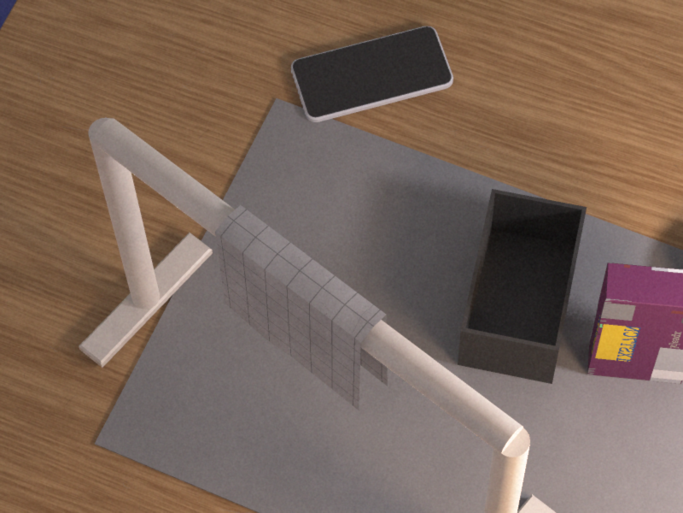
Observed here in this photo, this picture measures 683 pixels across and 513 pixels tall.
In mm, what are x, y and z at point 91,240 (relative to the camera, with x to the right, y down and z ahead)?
(-249, -16, 1974)

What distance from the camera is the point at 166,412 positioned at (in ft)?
6.194

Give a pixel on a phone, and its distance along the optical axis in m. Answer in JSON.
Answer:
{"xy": [371, 73], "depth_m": 2.042}

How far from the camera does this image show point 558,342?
5.992 feet

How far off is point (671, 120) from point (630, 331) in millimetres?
315

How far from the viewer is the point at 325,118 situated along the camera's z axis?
2023 millimetres

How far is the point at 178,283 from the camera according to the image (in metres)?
1.937

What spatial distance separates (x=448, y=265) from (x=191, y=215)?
419mm

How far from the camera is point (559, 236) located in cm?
194.5

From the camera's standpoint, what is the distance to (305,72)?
6.707 ft

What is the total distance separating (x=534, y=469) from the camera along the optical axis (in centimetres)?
185.6

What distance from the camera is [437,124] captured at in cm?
202.7

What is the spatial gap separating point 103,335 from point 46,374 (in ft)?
0.220

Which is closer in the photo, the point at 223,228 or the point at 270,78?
the point at 223,228

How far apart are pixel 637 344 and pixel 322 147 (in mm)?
399

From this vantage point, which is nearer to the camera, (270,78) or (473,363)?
(473,363)

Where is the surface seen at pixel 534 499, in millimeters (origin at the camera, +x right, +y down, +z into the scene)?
(178, 225, 1830)

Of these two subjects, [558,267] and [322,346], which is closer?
[322,346]
